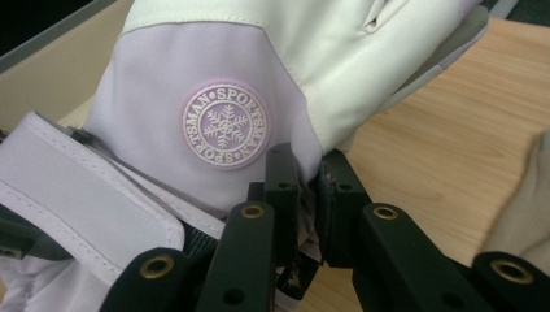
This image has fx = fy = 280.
(1) Find the distance between the point at (64, 108) and the camera.
Solution: ~13.8 in
(2) From where the camera stands, is the point at (256, 82) or the point at (483, 111) closer?
Solution: the point at (256, 82)
(3) In this picture, how far from the camera is the point at (55, 38)?
Solution: ~12.6 in
(4) What is the distance between the camera and the point at (531, 109)?
Solution: ~9.8 in
(5) how far between the point at (367, 206) and the point at (64, 108)
Solution: ~15.9 in
